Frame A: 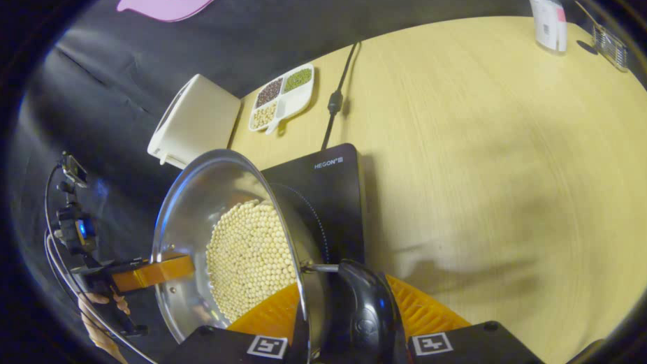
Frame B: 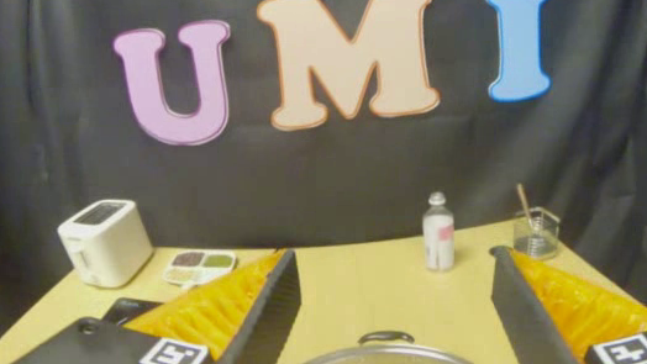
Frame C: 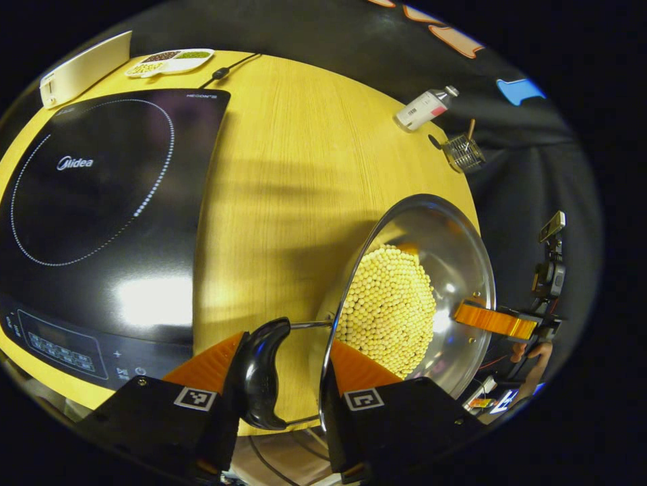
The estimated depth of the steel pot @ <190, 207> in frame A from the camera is 25.6 cm.
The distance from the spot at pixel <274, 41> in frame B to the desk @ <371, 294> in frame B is 63.7 cm.
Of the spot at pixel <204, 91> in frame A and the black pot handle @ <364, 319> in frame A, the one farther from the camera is the spot at pixel <204, 91> in frame A.
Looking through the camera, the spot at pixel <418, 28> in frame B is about 77.8 cm away.
